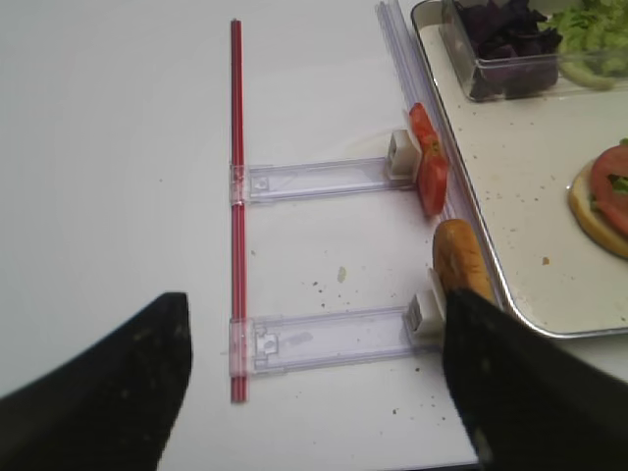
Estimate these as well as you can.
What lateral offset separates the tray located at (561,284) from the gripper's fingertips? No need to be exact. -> I'd say 18 centimeters to the right.
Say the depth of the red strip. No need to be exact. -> Maybe 37 centimeters.
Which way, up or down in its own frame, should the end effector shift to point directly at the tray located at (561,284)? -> The gripper should go down.
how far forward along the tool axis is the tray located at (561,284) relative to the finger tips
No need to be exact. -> Approx. 20 centimeters.
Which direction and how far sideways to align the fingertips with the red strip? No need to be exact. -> Something like 6 centimeters to the left.
